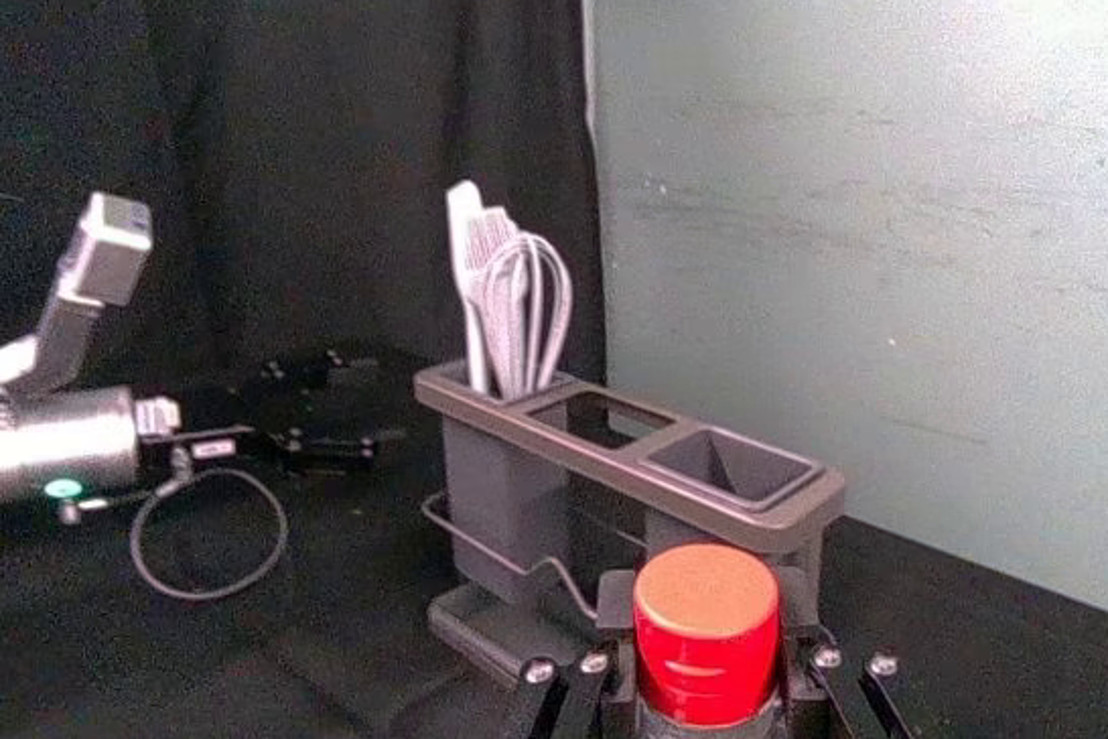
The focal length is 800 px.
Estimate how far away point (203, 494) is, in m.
0.625
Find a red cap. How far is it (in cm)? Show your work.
Position in the image: (705, 597)
Edges: (706, 545), (706, 723)
Span in the image = 723 − 545 = 178 px
Physical span ≈ 3.0 cm
Depth = focal length × physical span ÷ span in the image = 800 × 3.0 ÷ 178 = 13.5 cm
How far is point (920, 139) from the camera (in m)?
0.802
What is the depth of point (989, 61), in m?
0.744
